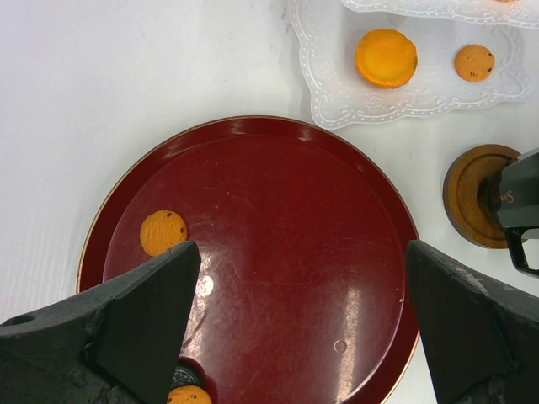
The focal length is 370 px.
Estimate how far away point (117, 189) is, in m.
0.313
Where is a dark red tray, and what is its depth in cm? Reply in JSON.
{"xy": [301, 336], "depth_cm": 33.6}
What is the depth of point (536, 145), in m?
0.398
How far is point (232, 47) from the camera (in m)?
0.368
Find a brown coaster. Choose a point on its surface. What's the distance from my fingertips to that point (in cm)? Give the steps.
Where the fingertips would meet: pixel (301, 248), depth ≈ 14.9 cm
Brown coaster: pixel (488, 157), depth ≈ 37.9 cm
Ahead = object depth - fingertip depth = 37.9 - 14.9 = 23.0 cm
Right of the fingertips ≈ 19.2 cm
Down from the fingertips ≈ -6.6 cm
Distance = √(ahead² + right² + down²) = √(23.0² + 19.2² + (-6.6)²) = 30.7 cm
